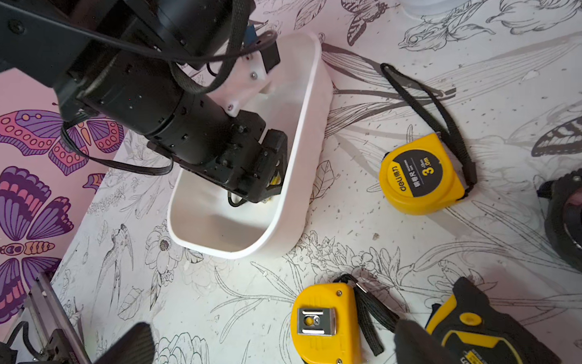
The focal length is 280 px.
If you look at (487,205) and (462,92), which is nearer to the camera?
(487,205)

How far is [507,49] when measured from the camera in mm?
256

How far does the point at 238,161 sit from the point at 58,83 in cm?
12.5

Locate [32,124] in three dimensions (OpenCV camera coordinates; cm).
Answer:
(-55.0, -11.4, 55.4)

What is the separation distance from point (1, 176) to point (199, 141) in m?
0.607

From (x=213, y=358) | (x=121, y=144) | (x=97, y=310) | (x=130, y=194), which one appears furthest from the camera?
(x=121, y=144)

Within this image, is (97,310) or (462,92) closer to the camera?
(462,92)

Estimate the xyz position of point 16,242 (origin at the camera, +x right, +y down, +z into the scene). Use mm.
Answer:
(-593, 123, 562)

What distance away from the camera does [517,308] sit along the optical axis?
190mm

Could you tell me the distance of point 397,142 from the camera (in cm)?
27.6

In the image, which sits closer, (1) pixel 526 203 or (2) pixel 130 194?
(1) pixel 526 203

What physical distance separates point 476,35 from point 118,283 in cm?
55.8

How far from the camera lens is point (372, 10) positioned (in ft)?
1.182

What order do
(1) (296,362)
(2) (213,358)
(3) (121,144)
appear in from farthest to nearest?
1. (3) (121,144)
2. (2) (213,358)
3. (1) (296,362)

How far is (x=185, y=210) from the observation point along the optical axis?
1.040ft

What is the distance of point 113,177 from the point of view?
0.582 meters

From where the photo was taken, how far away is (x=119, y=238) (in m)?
0.479

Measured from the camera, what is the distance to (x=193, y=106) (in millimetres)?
195

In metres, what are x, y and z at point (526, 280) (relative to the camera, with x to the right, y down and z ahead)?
(0.154, 0.060, 0.193)

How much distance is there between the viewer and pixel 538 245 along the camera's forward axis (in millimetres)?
197

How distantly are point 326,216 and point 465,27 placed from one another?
0.220 m

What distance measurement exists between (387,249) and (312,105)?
141mm

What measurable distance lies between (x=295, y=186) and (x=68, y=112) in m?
0.172
